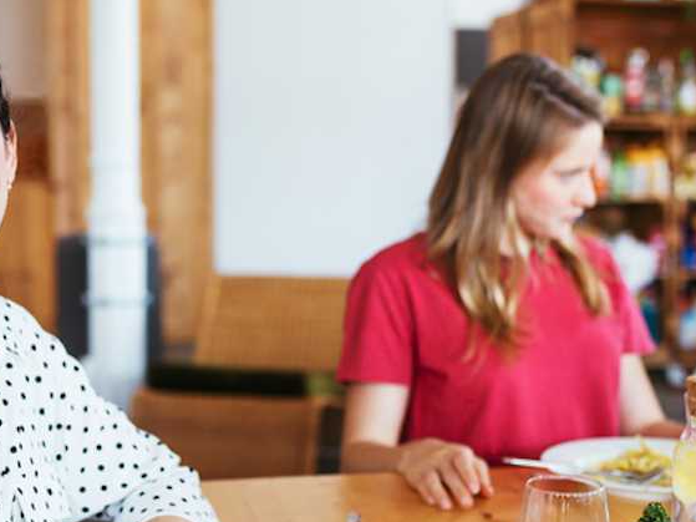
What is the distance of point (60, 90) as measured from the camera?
762cm

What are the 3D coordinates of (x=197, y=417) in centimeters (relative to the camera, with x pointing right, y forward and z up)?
(-37, 315, -39)

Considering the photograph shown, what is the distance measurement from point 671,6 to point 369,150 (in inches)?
80.3

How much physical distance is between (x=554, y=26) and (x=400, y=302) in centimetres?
526

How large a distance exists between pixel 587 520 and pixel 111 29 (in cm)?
447

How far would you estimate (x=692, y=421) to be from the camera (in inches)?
54.1

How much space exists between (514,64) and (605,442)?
677mm

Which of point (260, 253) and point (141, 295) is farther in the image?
point (260, 253)

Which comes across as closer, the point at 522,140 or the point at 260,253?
the point at 522,140

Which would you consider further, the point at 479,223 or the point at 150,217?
the point at 150,217

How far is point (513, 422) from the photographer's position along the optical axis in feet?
7.15

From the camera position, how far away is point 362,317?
2181 millimetres

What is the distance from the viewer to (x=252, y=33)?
7.98 metres

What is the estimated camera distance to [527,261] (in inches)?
87.1

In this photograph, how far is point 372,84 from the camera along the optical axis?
825 cm

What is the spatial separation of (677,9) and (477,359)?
5.64m

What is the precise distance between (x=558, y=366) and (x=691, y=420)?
846 mm

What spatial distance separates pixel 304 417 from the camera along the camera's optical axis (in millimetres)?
3080

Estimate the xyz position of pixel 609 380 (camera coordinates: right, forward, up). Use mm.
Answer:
(453, 2259, -208)

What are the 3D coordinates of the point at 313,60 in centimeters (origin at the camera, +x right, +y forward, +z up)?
(-22, 808, 124)

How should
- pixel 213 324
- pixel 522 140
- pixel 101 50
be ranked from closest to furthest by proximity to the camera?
pixel 522 140 < pixel 213 324 < pixel 101 50

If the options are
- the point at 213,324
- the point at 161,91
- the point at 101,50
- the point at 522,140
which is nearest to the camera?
the point at 522,140

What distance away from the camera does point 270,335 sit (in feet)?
13.3
